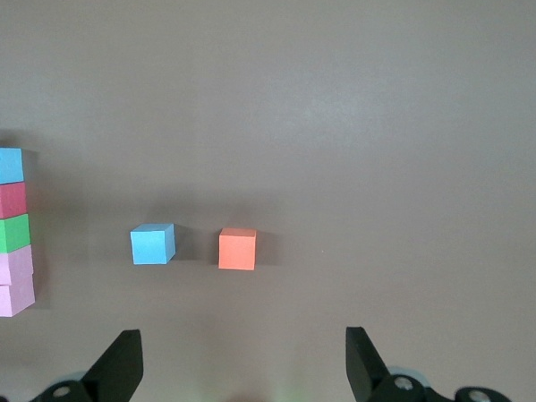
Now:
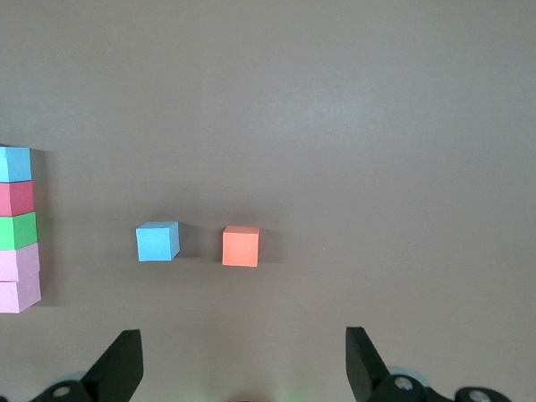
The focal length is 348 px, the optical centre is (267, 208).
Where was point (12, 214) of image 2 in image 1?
[4, 216]
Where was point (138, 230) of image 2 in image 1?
[132, 233]
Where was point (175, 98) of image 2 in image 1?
[170, 97]
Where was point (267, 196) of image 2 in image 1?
[264, 198]
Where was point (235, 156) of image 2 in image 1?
[232, 157]
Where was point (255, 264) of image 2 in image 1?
[252, 267]
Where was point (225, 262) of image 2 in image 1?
[221, 265]
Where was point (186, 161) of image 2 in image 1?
[182, 162]
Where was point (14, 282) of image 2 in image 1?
[7, 285]
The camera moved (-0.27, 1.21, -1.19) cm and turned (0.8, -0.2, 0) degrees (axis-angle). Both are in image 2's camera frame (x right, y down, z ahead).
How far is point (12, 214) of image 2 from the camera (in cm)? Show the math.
In image 1: (4, 216)
Lens distortion: small
With the camera's turn undone = (4, 216) rotated by (-0.8, 0.2, 0) degrees = (6, 221)
Disparity in y = 221 - 214 = 7 px, too small to triangulate
Depth ≈ 60.9 cm
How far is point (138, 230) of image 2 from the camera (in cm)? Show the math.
In image 1: (132, 233)
Lens distortion: small
With the camera's turn undone = (132, 233) rotated by (-0.8, 0.2, 0) degrees = (133, 238)
Disparity in y = 238 - 230 = 8 px, too small to triangulate
Depth ≈ 59.9 cm
